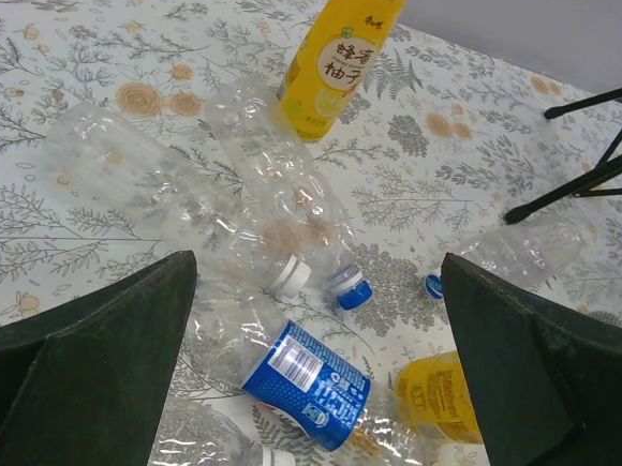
Work out how far left or right the bottle at 342,45 is from the claw. Right 1.6 cm.
Work out how far left or right the cap at 358,295 is from the claw. Right 3.1 cm.
how far do I still have to push forward to be even with the bottle at 342,45 23.8 cm.
how far is the cap at 358,295 in front of gripper along the direction its pointing 9.1 cm.
